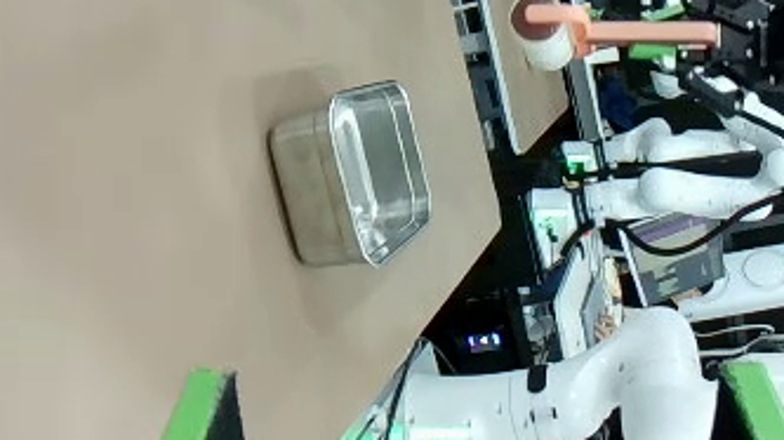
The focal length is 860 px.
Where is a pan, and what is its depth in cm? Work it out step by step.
Position in the image: (354, 172)
Endpoints: (331, 98), (372, 267)
Size in pixels = sqrt((372 - 331)^2 + (267 - 98)^2) = 174 px
Real size ≈ 11.8 cm
Depth = focal length * real size / size in pixels = 860 * 11.8 / 174 = 58.3 cm
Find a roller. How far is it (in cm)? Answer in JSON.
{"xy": [547, 29], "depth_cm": 66.3}
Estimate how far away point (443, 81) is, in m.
1.089
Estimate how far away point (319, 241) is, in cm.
58.3
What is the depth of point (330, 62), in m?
0.731
